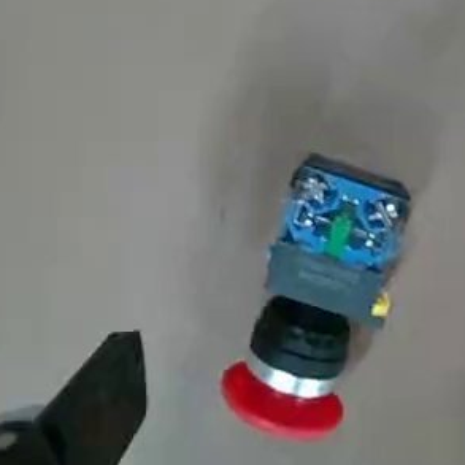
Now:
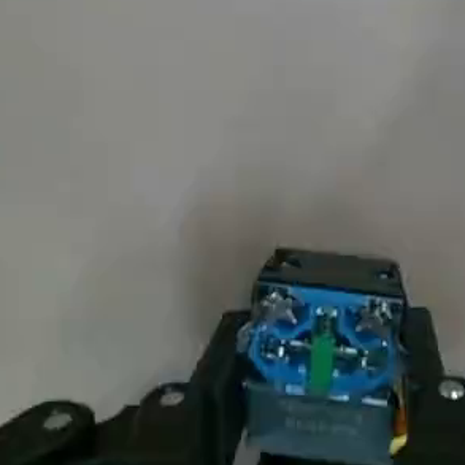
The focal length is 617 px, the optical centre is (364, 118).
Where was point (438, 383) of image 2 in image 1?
on the gripper
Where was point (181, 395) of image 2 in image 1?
on the gripper
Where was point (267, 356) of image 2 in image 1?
moved
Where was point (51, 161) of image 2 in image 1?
[84, 56]
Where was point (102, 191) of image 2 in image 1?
[127, 74]
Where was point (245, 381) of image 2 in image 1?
on the gripper
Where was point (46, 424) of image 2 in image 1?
on the gripper
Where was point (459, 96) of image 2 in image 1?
out of view
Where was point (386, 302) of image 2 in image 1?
moved
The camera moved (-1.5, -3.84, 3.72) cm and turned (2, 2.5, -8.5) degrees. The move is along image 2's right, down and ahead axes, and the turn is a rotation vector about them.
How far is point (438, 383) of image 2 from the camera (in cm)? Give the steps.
Match in image 1: it moves with the camera, so can't triangulate
Depth by eye: about 11.0 cm
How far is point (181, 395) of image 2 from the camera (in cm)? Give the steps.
Match in image 1: it moves with the camera, so can't triangulate
Depth by eye: about 10.8 cm
